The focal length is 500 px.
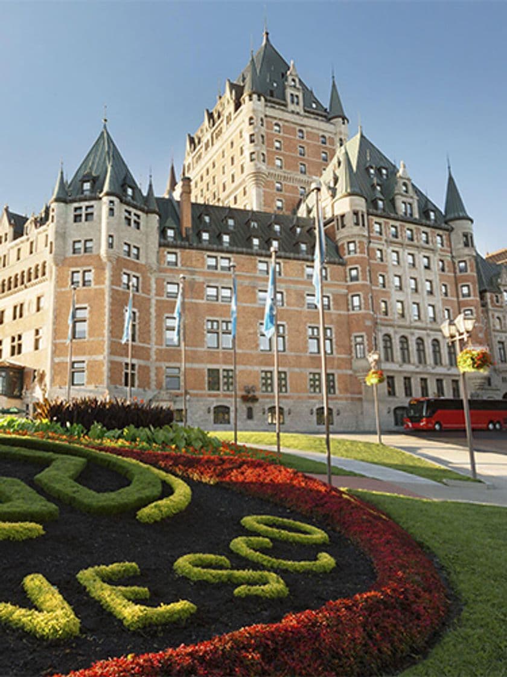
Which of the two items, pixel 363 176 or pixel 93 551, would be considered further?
pixel 363 176

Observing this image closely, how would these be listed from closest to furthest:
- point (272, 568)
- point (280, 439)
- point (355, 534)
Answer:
point (272, 568), point (355, 534), point (280, 439)

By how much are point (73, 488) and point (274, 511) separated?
3.76 metres

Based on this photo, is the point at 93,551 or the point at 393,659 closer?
the point at 393,659

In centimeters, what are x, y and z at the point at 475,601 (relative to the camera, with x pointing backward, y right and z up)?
(-628, 277, -329)

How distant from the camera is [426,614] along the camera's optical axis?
18.4 feet

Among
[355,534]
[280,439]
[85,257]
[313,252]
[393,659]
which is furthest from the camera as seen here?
[313,252]

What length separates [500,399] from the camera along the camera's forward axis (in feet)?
156

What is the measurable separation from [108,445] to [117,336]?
27529 millimetres

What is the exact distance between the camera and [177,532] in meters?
8.00

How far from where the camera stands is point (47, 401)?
1756 cm

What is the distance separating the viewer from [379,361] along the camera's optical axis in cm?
4900

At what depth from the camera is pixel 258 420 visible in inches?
1769

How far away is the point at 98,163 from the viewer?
151 ft

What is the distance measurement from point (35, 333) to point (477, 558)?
42.6 meters

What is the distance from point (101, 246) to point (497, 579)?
40.1 meters

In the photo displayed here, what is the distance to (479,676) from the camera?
461cm

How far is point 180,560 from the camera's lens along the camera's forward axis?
6609 millimetres

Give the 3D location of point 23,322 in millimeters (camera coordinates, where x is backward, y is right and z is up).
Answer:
(-45406, -20773, 1447)

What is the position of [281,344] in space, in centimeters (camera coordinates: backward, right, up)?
(-4747, 265, -54)

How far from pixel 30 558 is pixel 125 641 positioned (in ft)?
7.63

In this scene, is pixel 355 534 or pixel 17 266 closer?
pixel 355 534

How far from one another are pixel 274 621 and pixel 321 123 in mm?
74377
